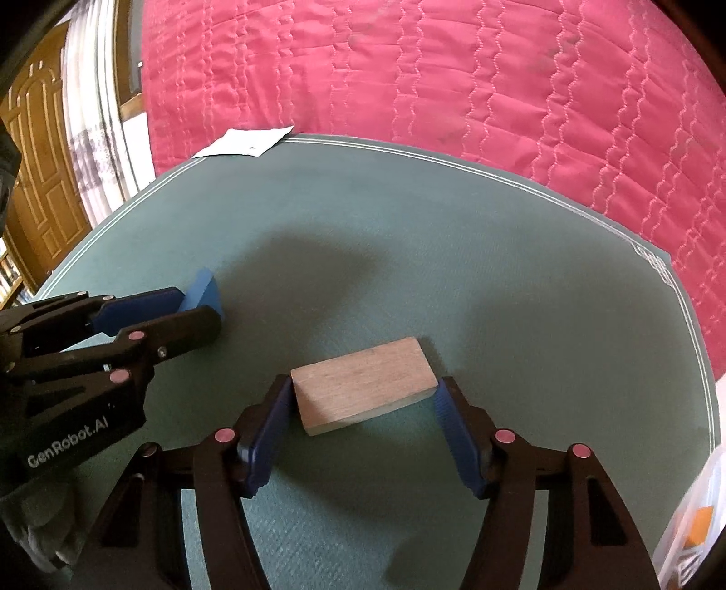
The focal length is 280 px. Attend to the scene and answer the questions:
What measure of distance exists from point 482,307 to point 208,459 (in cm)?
15.9

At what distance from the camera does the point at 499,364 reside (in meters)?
0.136

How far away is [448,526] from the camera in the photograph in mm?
86

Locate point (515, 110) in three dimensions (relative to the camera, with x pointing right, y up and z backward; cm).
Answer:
(18.9, 24.7, -24.7)

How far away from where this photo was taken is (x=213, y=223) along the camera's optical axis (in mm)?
216

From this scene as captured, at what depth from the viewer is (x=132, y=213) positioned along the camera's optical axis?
0.805ft

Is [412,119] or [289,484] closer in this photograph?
[289,484]

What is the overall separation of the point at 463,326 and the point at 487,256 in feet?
0.237

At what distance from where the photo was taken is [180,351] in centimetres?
10.1

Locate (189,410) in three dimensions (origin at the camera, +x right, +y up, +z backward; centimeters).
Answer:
(-8.7, -5.1, -11.4)

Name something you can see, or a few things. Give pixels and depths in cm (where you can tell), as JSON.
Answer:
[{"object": "blue block", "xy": [204, 291], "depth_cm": 12.2}, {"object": "wooden door", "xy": [41, 173]}, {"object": "plain wooden block", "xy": [363, 384], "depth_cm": 11.5}, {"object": "green mat", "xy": [409, 236], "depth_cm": 20.3}]

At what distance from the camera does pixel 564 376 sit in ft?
0.426

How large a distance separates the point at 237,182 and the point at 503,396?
314 mm

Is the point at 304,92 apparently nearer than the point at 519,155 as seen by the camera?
No

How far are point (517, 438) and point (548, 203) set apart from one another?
0.304 meters

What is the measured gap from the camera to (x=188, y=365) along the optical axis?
130 millimetres

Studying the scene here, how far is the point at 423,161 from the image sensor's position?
11.86 inches

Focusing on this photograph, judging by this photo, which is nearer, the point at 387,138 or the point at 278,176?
the point at 278,176
